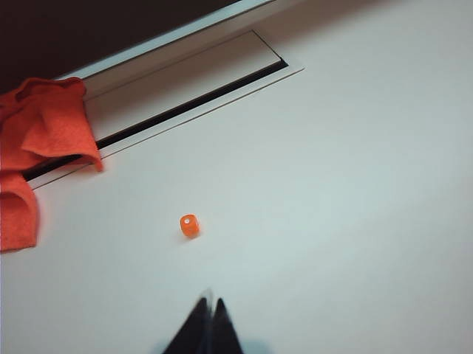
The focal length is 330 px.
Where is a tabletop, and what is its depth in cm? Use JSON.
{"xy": [185, 107], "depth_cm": 35.2}
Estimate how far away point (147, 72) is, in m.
0.404
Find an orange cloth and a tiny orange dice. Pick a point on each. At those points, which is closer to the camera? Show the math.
Orange cloth: pixel (44, 133), depth ~ 33.1 cm
Tiny orange dice: pixel (190, 225), depth ~ 25.1 cm
Compare the depths: 25.1 < 33.1
Closer: tiny orange dice
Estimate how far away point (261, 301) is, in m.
0.220
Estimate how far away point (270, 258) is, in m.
0.236
